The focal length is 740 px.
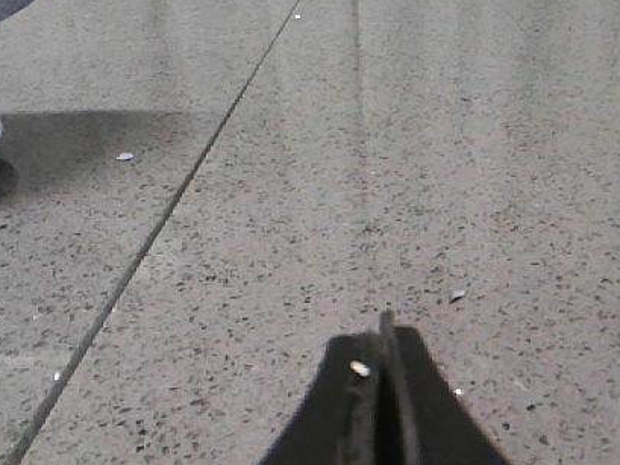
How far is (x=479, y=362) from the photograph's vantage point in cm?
22.4

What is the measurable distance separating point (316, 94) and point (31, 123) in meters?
0.15

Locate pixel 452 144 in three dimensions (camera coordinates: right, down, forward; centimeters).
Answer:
(6.7, -4.1, 34.7)

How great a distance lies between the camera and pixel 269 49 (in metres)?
0.49

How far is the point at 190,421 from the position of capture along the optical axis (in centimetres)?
21.6

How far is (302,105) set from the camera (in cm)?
40.0

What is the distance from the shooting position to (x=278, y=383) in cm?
22.5

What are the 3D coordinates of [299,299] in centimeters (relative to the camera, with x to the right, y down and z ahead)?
(-0.4, 2.3, 25.8)

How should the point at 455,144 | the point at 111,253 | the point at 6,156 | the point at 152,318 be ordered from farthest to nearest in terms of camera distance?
the point at 6,156
the point at 455,144
the point at 111,253
the point at 152,318

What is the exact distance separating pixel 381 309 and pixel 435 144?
0.12 m

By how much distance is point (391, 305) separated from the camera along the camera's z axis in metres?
0.25

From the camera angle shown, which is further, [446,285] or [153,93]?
[153,93]

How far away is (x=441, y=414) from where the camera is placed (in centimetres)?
8.8

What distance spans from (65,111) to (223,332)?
222mm

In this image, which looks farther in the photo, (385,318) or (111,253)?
(111,253)

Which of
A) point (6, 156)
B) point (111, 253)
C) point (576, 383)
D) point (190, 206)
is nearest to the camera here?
point (576, 383)

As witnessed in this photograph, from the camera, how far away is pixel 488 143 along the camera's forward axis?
345mm

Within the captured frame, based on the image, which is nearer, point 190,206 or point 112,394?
point 112,394

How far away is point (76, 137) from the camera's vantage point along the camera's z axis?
386 millimetres

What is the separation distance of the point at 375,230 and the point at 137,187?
0.11 metres

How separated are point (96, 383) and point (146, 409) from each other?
0.070 ft

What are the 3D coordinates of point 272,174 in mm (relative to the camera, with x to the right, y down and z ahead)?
(-17, -26, 336)

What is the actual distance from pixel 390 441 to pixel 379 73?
1.186 feet
